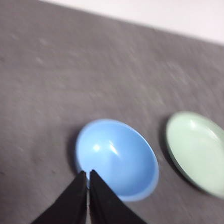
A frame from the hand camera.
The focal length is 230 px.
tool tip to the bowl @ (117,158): 28.8 cm.
